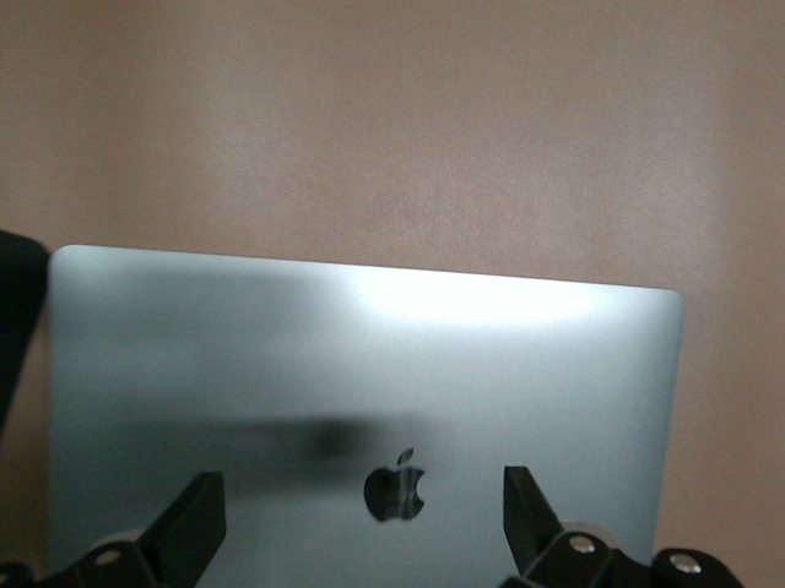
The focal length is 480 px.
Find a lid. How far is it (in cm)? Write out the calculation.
Location: (362, 521)
Edge pixels: (52, 409), (664, 453)
Apparent span = sqrt((664 - 52)^2 + (453 - 409)^2) = 614 px
Actual span: about 30.4 cm
Depth = focal length * actual span / apparent span = 480 * 30.4 / 614 = 23.8 cm
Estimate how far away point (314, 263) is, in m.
0.218
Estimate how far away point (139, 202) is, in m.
0.207
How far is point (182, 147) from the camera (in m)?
0.208
